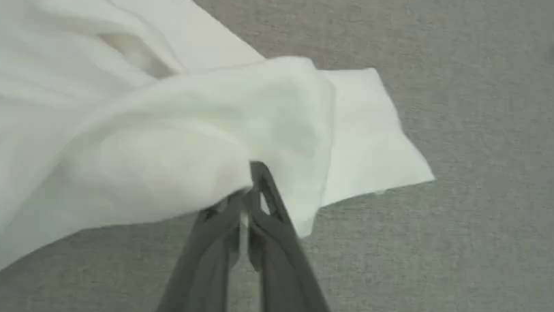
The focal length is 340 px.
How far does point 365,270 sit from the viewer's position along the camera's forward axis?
17.3 centimetres

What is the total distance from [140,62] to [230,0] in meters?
0.061

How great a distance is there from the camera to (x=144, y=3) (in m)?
0.150

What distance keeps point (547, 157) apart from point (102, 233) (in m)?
0.265

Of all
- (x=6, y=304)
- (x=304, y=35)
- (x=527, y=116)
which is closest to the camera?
(x=6, y=304)

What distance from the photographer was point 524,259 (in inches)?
8.26

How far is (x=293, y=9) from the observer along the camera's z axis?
0.183 meters

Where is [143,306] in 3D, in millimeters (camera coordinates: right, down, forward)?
(-54, 62, 134)

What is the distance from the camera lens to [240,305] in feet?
0.458

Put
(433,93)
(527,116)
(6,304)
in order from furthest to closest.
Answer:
(527,116) > (433,93) > (6,304)

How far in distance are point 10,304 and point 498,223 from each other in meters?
0.244

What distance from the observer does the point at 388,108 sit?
18.1 cm

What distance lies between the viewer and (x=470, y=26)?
23.2cm

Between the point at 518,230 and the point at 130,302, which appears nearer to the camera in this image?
the point at 130,302

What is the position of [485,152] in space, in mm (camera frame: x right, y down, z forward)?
(123, -2, 215)

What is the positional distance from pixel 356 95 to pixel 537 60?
164mm

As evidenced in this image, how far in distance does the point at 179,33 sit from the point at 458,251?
185mm

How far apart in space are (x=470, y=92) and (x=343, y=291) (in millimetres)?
145

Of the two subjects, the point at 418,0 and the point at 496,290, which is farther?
the point at 418,0

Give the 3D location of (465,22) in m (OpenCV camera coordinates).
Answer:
(0.123, -0.088, 0.231)

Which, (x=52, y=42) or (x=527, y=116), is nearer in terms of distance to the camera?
(x=52, y=42)

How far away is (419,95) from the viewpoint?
205 millimetres

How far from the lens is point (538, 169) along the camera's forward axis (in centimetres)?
22.8
